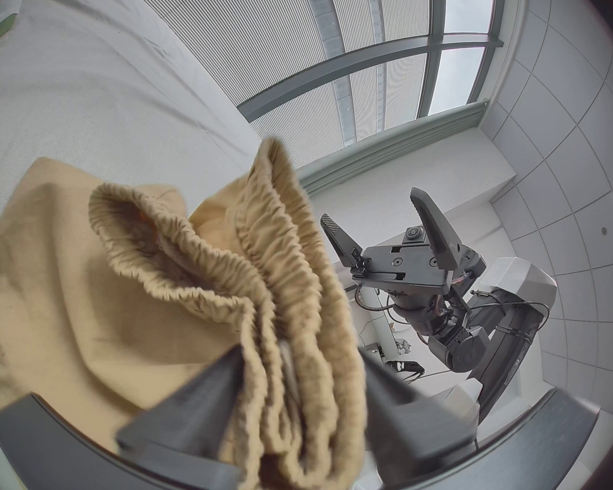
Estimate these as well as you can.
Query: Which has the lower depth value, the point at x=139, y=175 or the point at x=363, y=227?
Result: The point at x=139, y=175.
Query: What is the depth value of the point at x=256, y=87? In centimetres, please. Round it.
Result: 99 cm.
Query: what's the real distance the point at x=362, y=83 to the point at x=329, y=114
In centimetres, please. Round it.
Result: 34 cm.
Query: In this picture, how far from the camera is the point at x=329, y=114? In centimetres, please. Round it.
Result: 128 cm.
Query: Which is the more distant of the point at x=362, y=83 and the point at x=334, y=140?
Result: The point at x=334, y=140.
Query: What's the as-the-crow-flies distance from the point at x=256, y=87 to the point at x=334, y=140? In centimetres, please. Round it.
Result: 80 cm.
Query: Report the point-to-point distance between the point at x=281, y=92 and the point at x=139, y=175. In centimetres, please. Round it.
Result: 121 cm.
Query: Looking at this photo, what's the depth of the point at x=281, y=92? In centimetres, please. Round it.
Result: 100 cm.
